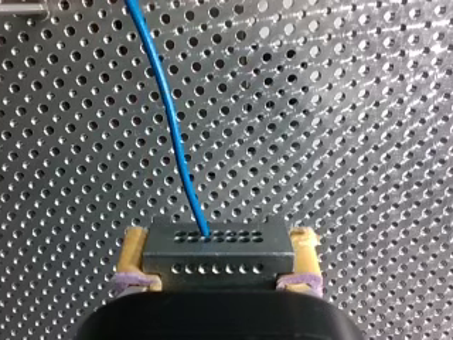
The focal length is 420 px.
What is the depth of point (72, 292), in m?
0.453
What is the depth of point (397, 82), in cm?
36.5
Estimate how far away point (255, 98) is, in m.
0.372
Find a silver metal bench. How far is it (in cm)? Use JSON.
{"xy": [373, 142], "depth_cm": 38.5}
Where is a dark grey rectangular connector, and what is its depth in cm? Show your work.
Location: (217, 248)
Endpoints: (142, 252), (292, 254)
Size in the image = sqrt((292 - 142)^2 + (254 - 252)^2) = 150 px
Real size ≈ 3.9 cm
Depth = focal length * real size / size in the image = 420 * 3.9 / 150 = 10.9 cm
